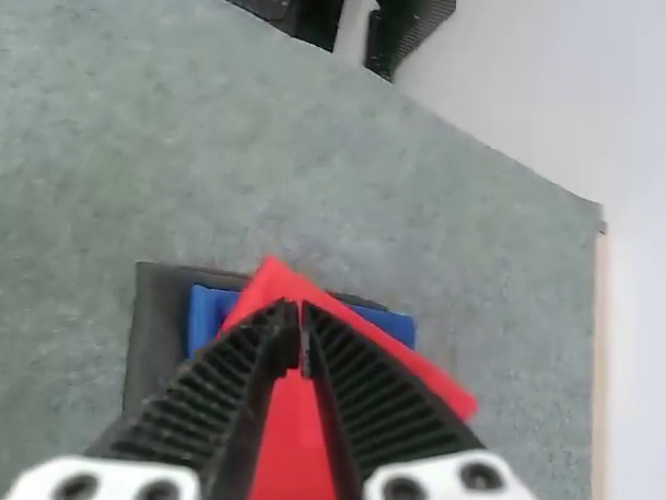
The distance of the blue shirt at 208,313 from the black shirt at 160,321 is about 2.8 cm.
Seen from the camera, the blue shirt at 208,313 lies at a depth of 30.1 cm.
The picture puts the point at 353,120 at a depth of 41.2 cm.
